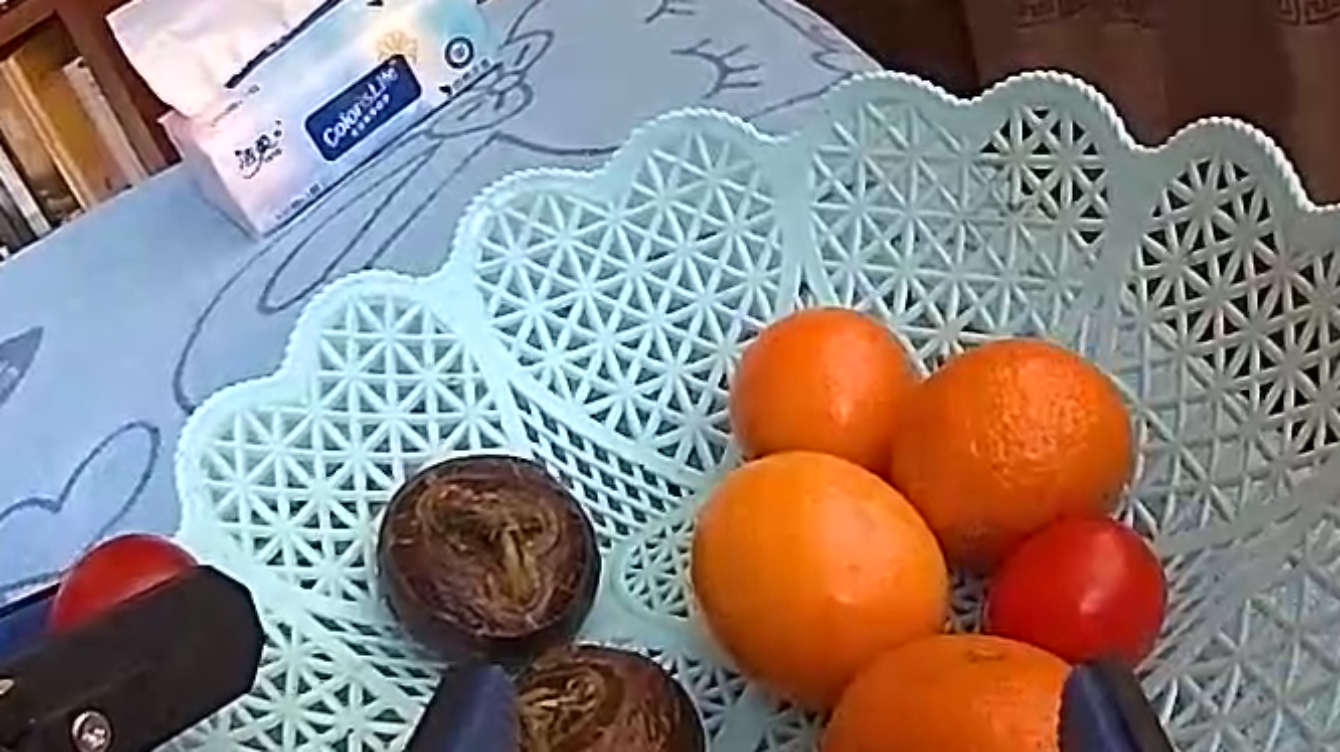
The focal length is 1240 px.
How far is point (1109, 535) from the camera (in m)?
0.176
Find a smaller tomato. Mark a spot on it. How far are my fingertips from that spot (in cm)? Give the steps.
Where the fingertips would meet: at (787, 713), depth ≈ 12.9 cm
Smaller tomato: at (1075, 590), depth ≈ 17.2 cm
Forward = object depth - fingertip depth = 17.2 - 12.9 = 4.3 cm
Right of the fingertips ≈ 4.2 cm
Down from the fingertips ≈ -0.5 cm
Total distance = sqrt(forward^2 + right^2 + down^2) = sqrt(4.3^2 + 4.2^2 + (-0.5)^2) = 6.0 cm
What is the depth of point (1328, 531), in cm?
16.0
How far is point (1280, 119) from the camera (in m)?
0.915
